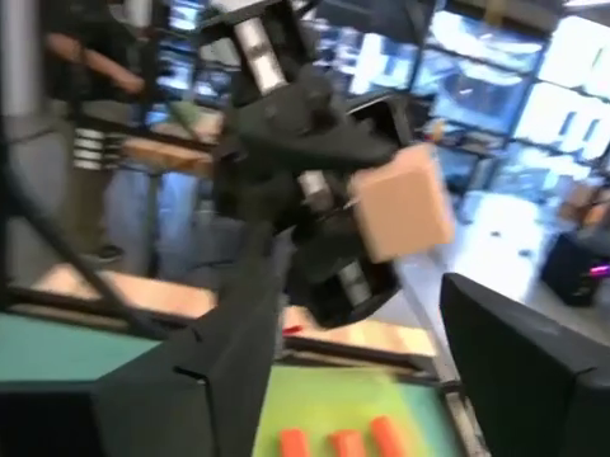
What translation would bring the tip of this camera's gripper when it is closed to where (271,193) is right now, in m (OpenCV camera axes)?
(-0.036, -0.038, 0.125)

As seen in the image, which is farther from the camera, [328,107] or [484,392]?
[328,107]

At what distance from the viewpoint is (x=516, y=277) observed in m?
3.621

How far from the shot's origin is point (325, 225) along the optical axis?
20.9 centimetres

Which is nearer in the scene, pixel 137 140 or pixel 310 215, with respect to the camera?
pixel 310 215

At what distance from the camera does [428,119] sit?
4762 millimetres

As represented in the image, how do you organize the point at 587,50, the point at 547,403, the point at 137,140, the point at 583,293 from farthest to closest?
the point at 587,50
the point at 583,293
the point at 137,140
the point at 547,403

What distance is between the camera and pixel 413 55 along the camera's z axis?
4486mm

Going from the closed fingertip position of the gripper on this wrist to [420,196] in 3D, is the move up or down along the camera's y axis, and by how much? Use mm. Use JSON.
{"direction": "up", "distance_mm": 30}

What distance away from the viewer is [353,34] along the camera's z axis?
14.587 ft

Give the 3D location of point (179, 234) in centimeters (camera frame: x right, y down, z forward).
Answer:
(-74.8, 3.4, 254.6)

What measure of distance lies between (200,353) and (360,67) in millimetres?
4881

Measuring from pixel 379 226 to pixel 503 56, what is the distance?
512.4cm

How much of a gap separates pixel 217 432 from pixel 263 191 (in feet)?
0.584

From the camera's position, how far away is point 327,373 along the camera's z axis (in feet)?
2.085

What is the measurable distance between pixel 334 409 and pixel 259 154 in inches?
21.86

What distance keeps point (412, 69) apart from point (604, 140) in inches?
89.65

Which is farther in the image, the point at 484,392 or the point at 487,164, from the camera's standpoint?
the point at 487,164

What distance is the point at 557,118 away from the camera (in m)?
4.417

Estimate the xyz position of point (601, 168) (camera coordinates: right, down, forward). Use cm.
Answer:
(315.9, -64.3, 417.9)

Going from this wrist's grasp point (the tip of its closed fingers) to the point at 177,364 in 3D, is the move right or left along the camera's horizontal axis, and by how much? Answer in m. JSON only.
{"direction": "left", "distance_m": 0.037}

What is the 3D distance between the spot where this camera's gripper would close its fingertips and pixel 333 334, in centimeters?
73.5

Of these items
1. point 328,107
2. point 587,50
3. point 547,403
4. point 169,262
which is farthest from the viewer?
point 587,50

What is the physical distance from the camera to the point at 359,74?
15.023ft

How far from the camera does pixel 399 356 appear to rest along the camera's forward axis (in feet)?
2.556

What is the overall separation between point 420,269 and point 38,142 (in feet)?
11.118

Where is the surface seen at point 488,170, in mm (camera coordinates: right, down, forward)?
(2203, -694, 4824)
